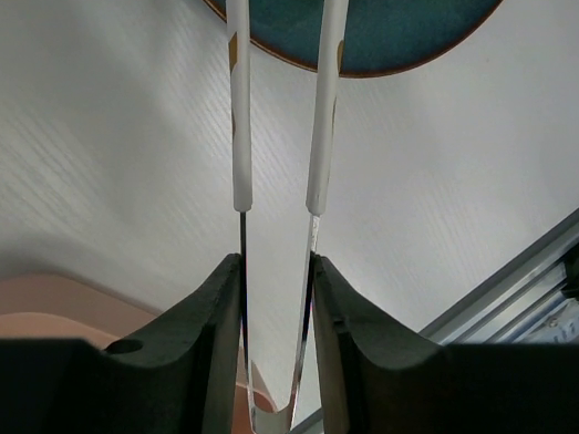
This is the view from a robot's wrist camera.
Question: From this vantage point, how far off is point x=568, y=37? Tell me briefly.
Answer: From where the picture was taken, point x=568, y=37 is about 29.2 cm away.

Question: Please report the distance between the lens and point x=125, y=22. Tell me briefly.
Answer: Along the camera's viewing axis, point x=125, y=22 is 19.3 cm out.

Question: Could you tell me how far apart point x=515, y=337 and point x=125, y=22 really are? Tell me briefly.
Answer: A straight line from point x=515, y=337 to point x=125, y=22 would be 40.8 cm long.

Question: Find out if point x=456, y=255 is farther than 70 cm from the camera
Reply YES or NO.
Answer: NO

